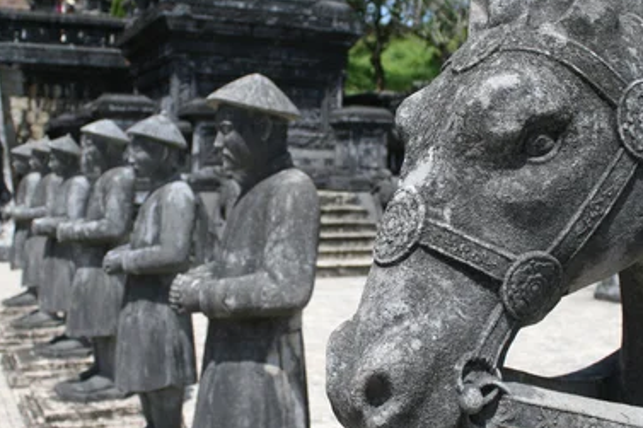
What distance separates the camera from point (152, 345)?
487 cm

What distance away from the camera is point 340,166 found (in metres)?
15.8

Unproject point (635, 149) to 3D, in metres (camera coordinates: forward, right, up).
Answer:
(1.40, 0.50, 0.10)

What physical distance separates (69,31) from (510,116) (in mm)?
20919

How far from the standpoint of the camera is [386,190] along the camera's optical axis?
48.4 ft

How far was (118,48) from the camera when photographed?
2045 centimetres

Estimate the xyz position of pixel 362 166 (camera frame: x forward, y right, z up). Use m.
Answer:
(15.71, 0.73, 0.85)

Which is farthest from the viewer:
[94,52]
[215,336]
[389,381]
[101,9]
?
[101,9]

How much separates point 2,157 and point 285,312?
1484 cm

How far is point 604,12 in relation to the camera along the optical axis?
4.62 feet

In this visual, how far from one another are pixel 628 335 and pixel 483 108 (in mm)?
621

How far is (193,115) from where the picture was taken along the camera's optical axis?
14.1 m

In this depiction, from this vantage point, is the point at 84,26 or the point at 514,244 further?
the point at 84,26

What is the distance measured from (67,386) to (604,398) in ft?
18.1

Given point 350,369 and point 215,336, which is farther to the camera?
point 215,336

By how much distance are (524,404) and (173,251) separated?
11.5 feet

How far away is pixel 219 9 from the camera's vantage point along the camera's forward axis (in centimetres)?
1644

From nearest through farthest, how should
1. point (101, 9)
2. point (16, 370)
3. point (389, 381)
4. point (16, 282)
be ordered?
1. point (389, 381)
2. point (16, 370)
3. point (16, 282)
4. point (101, 9)

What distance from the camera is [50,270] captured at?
781cm

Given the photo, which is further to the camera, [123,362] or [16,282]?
[16,282]

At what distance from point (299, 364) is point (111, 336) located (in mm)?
3116

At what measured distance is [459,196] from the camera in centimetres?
139

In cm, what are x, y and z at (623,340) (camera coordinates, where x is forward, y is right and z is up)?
(176, 60, -25)
